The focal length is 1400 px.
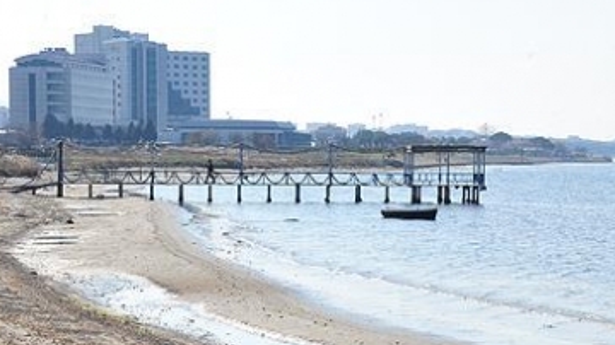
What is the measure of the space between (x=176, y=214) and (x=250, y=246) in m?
21.9

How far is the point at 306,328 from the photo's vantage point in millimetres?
27144

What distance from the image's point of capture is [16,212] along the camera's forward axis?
6443 cm

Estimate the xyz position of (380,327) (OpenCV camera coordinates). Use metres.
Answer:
(1.45, 3.11, 28.10)

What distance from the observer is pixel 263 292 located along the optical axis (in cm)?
3448

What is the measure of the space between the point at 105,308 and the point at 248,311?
301 centimetres

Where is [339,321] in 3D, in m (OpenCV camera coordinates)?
(0.64, 3.07, 28.82)

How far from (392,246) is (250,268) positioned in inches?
580

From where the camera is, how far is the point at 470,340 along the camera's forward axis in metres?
26.1

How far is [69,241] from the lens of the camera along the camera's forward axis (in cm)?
4998

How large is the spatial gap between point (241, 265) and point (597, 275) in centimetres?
1107

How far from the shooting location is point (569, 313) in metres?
31.8

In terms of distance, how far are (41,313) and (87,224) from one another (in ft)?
123

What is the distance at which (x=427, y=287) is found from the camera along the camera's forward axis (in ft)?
126

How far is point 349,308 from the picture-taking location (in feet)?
106

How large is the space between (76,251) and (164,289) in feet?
38.0

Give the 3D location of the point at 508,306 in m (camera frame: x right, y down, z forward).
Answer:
(4.80, 3.21, 33.24)

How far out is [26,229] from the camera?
177 ft
